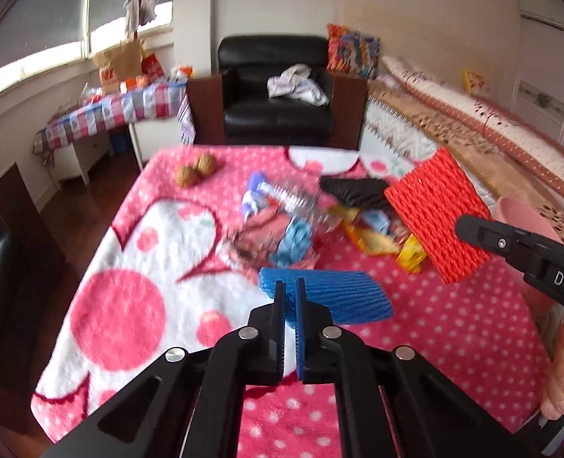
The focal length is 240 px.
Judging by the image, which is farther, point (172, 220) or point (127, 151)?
point (127, 151)

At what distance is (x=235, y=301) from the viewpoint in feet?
0.62

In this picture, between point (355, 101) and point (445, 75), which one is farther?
point (445, 75)

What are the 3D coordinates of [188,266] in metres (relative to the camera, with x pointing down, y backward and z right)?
(0.036, -0.214, -0.090)

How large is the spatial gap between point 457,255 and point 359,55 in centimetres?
161.5

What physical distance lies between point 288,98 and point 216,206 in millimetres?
1122

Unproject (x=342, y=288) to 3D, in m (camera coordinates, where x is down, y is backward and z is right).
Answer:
(0.039, -0.151, 0.040)

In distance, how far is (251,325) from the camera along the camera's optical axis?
88 millimetres

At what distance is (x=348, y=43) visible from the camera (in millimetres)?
1143

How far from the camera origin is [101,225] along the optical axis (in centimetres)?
98.6

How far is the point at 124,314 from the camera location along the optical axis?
16.7 cm

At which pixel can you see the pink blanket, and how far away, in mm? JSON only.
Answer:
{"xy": [461, 330], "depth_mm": 159}

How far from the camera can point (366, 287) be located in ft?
0.51

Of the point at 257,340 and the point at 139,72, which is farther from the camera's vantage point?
the point at 139,72

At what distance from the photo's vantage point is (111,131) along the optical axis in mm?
1413

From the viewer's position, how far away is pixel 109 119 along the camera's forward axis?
0.96 metres

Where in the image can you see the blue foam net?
[334, 294]

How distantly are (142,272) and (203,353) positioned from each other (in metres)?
0.17

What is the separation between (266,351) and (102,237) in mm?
1236
